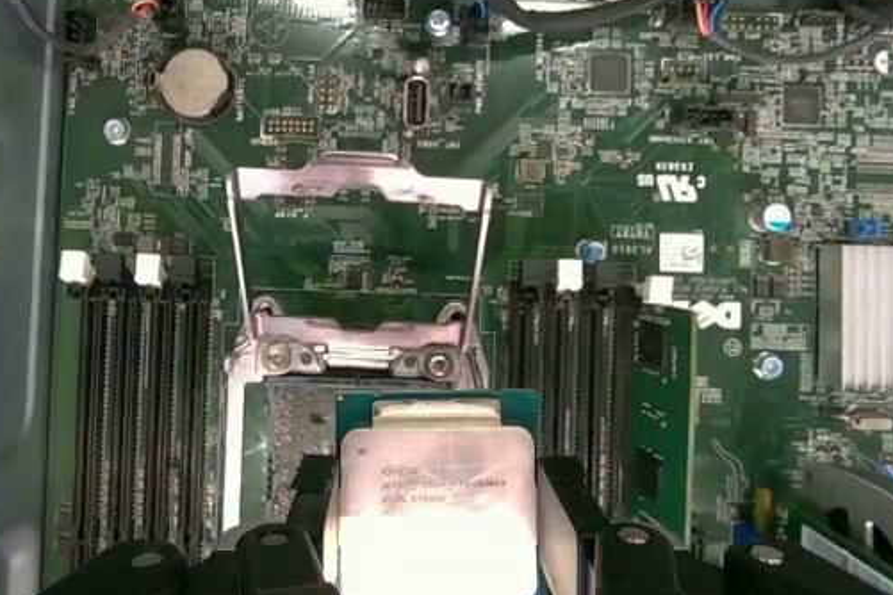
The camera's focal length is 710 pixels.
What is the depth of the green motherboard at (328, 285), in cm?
20.4
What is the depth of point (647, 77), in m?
0.21
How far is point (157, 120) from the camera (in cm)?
21.0
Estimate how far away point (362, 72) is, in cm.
21.1
